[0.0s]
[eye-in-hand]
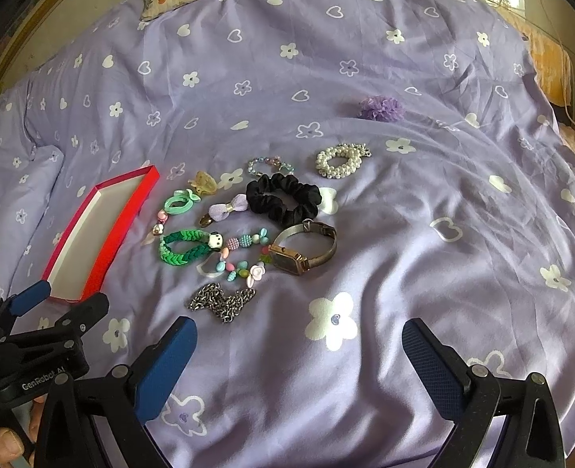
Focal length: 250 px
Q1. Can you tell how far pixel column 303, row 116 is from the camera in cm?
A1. 40.4

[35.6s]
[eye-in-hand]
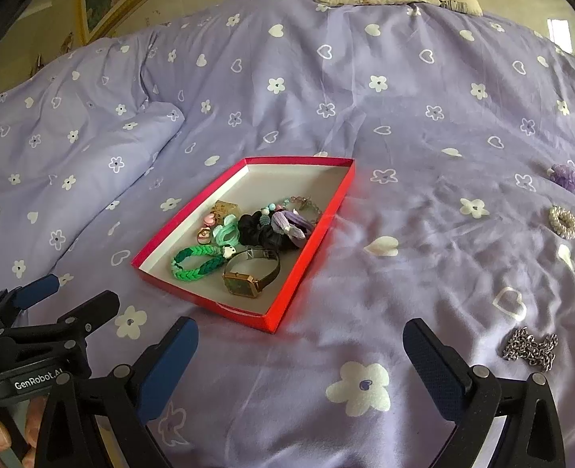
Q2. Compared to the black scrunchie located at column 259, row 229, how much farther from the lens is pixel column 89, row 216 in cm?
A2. 16.5

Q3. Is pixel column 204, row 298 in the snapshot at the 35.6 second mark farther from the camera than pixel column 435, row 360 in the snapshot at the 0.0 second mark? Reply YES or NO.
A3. YES

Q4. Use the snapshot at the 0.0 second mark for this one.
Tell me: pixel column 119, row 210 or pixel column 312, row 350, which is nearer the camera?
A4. pixel column 312, row 350

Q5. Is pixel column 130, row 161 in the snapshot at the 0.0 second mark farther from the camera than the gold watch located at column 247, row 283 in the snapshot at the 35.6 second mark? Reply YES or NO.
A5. YES

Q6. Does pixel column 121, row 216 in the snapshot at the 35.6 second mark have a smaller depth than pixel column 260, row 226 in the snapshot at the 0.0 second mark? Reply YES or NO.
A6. NO

